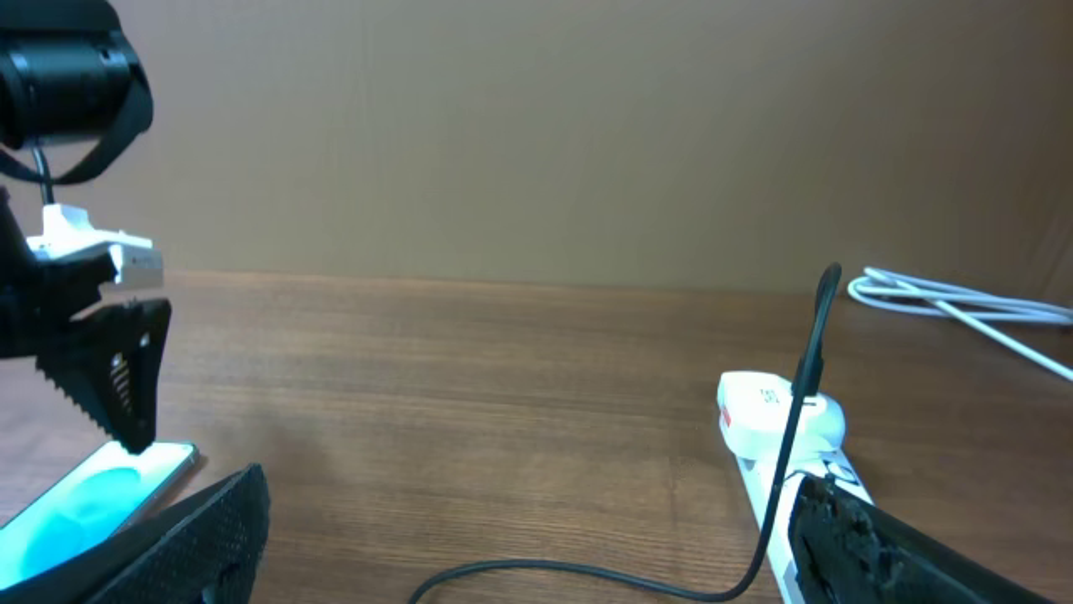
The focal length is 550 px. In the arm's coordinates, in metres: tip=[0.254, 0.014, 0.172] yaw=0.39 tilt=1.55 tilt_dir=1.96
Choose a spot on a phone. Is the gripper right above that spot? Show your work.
Phone: at (109, 489)
Spot straight below the gripper: below the image
Offset right in the image ~ -0.259 m
Offset up in the image ~ 0.178 m
Image right, in the arm's axes = (cos(yaw), sin(yaw)) = (cos(0.39), sin(0.39)) = (0.925, 0.380)
Image up, in the arm's axes = (-sin(yaw), cos(yaw)) = (-0.380, 0.925)
Move = offset right * image right + offset up * image up = -0.259 * (0.925, 0.380) + 0.178 * (-0.380, 0.925) = (-0.307, 0.066) m
Target = tip + move = (0.254, 0.014) + (-0.307, 0.066) = (-0.053, 0.080) m
Length of the move = sqrt((-0.307)**2 + 0.066**2) = 0.314 m
Lined up (within 0.02 m)? 0.314 >= 0.02, so no
